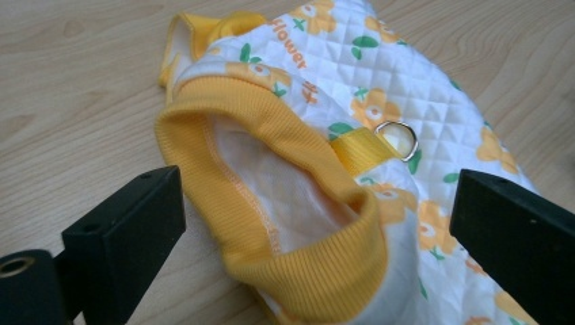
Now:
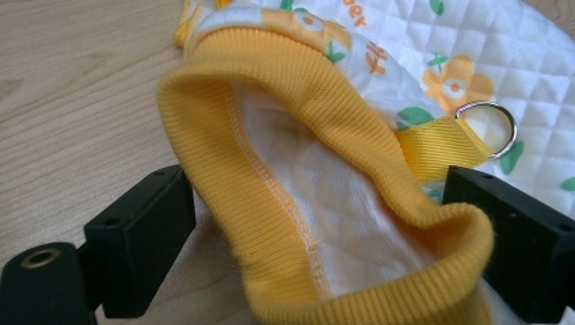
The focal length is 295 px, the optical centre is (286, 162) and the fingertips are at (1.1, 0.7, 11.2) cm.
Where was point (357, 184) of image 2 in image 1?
[300, 181]
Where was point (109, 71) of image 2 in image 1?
[105, 105]
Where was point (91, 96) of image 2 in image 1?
[92, 126]
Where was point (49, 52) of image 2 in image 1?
[55, 91]
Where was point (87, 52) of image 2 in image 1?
[87, 90]
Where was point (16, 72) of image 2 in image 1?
[29, 108]
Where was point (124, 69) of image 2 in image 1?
[117, 104]
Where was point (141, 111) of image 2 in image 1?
[134, 136]
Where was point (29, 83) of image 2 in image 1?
[40, 117]
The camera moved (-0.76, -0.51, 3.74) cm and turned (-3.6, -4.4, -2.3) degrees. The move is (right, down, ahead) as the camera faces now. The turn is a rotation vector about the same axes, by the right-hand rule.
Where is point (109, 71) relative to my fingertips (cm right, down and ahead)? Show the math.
Same point in image 1: (105, 105)
Lens distortion: small
With the camera's turn undone = (105, 105) rotated by (3.6, 4.4, 2.3) degrees = (135, 82)
Shift in x = 135 - 109 = 26 px
Pixels from centre = 135 - 286 = -151 px
Depth = (focal length * move right - pixels from centre * move ahead) / shift = (295 * (-0.76) - (-151) * 3.74) / 26 = (-224.2 - (-564.74)) / 26 = 340.54 / 26 = 13.1 cm
Right of the camera ~ -8.0 cm
Down from the camera ~ -4.1 cm
Offset = (right, down, depth) - fingertips = (-8.0, -4.1, 13.1) - (1.1, 0.7, 11.2) = (-9.1, -4.8, 1.9) cm
Is that point where the fingertips would close? no
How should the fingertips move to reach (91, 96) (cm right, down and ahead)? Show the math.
Same point in image 1: (92, 126)
Lens distortion: small
With the camera's turn undone = (92, 126) rotated by (3.6, 4.4, 2.3) degrees = (123, 102)
Shift in x = 123 - 91 = 32 px
Pixels from centre = 123 - 286 = -163 px
Depth = (focal length * move right - pixels from centre * move ahead) / shift = (295 * (-0.76) - (-163) * 3.74) / 32 = (-224.2 - (-609.62)) / 32 = 385.42 / 32 = 12.0 cm
Right of the camera = (x - centre x) * depth / focal length = (91 - 286) * 12.0 / 295 = -7.9 cm
Down from the camera = (y - centre y) * depth / focal length = (96 - 162) * 12.0 / 295 = -2.7 cm
Offset = (right, down, depth) - fingertips = (-7.9, -2.7, 12.0) - (1.1, 0.7, 11.2) = (-9.0, -3.4, 0.8) cm
Is that point where the fingertips would close? no
